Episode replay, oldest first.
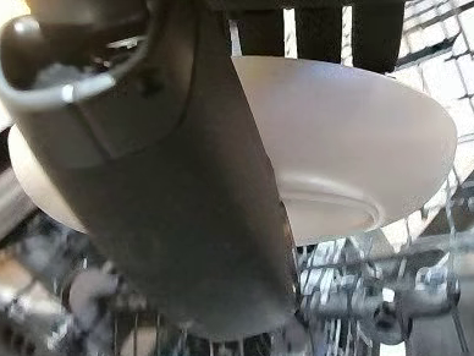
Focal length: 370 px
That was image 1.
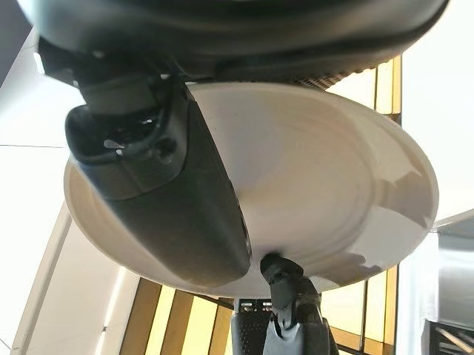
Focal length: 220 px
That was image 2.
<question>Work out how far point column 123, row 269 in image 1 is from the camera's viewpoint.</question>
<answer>Approximately 7.1 cm.</answer>
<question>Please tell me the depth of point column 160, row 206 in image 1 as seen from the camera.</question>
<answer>Approximately 5.8 cm.</answer>
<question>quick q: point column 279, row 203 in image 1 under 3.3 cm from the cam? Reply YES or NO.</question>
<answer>NO.</answer>
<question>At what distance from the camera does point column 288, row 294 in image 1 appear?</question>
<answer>Approximately 8.5 cm.</answer>
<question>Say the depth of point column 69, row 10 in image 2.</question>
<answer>Approximately 4.0 cm.</answer>
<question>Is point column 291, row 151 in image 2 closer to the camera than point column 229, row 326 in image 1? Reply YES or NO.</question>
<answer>NO.</answer>
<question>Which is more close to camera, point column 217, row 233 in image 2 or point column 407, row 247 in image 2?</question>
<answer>Point column 217, row 233 in image 2.</answer>
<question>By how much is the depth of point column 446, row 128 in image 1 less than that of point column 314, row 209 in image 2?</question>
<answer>4.8 cm.</answer>
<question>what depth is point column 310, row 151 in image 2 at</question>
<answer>Approximately 11.5 cm.</answer>
